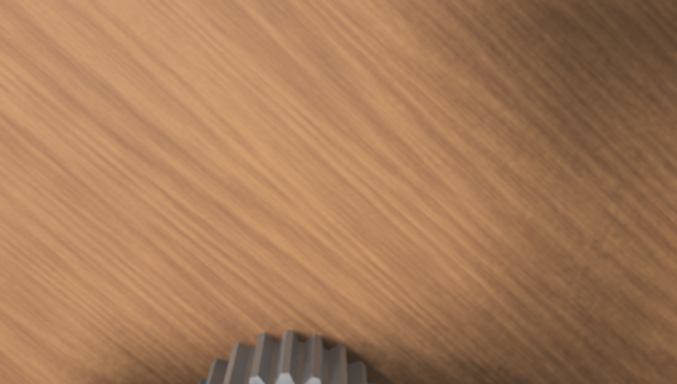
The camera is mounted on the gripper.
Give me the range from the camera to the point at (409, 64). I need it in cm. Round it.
17 centimeters
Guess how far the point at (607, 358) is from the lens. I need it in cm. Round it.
18 centimeters
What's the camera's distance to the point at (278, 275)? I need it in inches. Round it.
7 inches
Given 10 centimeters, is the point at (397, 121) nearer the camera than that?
no
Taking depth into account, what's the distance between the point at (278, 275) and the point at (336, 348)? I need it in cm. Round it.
2 centimeters
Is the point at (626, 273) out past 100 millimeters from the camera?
yes
